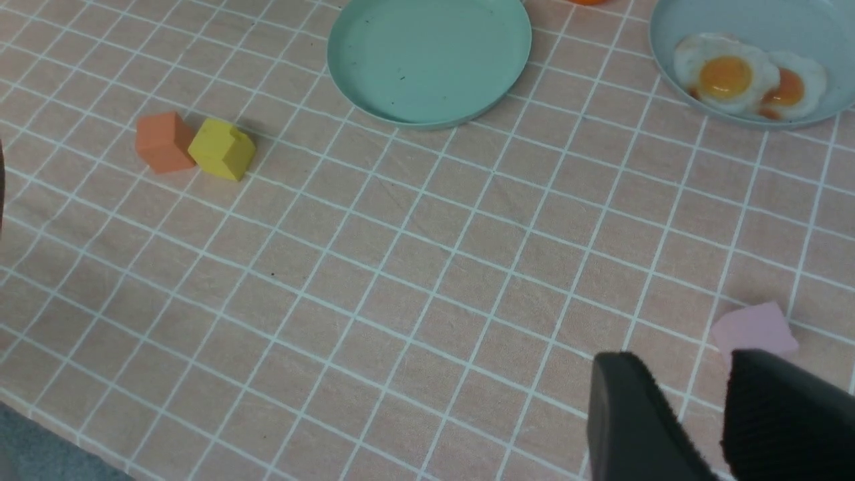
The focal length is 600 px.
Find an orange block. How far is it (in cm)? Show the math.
Location: (164, 134)
Edge pixels: (160, 113), (170, 172)
Apparent span = sqrt((170 - 160)**2 + (172 - 113)**2) = 60 px
Physical span ~ 5.1 cm
Distance = focal length * physical span / apparent span = 600 * 5.1 / 60 = 51.0 cm
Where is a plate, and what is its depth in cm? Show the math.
Location: (425, 55)
Edge pixels: (328, 64), (525, 64)
Apparent span = 525 - 328 = 197 px
Physical span ~ 18.1 cm
Distance = focal length * physical span / apparent span = 600 * 18.1 / 197 = 55.1 cm
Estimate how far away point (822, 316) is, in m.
0.428
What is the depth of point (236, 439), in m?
0.434
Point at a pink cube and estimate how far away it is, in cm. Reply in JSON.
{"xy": [752, 328], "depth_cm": 39.3}
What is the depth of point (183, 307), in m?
0.484
